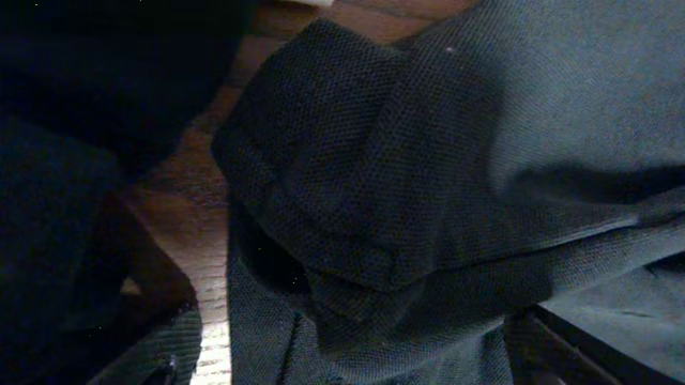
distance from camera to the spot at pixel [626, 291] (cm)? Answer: 13.0 centimetres.
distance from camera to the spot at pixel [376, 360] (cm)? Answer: 7.7 centimetres.
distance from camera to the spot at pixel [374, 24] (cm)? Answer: 9.7 centimetres.
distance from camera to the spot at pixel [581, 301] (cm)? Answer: 13.1 centimetres.
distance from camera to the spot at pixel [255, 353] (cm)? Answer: 10.6 centimetres.
